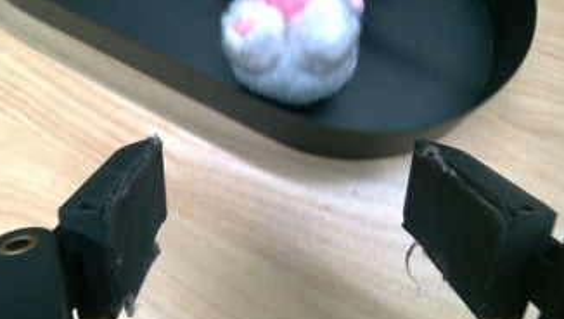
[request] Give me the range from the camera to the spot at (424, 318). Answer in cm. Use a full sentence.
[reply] As far as I can tell, the spot at (424, 318) is 14.7cm from the camera.
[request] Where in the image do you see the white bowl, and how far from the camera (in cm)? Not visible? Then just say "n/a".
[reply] n/a
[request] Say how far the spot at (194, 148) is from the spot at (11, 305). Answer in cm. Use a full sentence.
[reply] Taking depth into account, the spot at (194, 148) and the spot at (11, 305) are 11.7cm apart.
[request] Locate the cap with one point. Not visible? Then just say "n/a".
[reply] n/a
